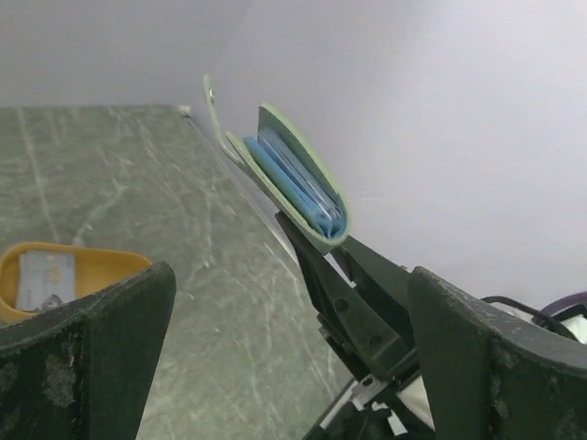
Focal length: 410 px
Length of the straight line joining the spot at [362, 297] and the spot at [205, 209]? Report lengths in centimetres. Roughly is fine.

Just about 60 cm.

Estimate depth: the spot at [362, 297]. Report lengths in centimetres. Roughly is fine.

About 24 cm.

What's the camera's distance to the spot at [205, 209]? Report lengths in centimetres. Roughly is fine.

Looks like 80 cm.

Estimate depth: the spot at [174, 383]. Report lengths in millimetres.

It's 560 mm away.

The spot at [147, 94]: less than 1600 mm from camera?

yes

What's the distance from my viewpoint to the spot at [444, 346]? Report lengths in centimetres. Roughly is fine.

Depth: 10 cm.

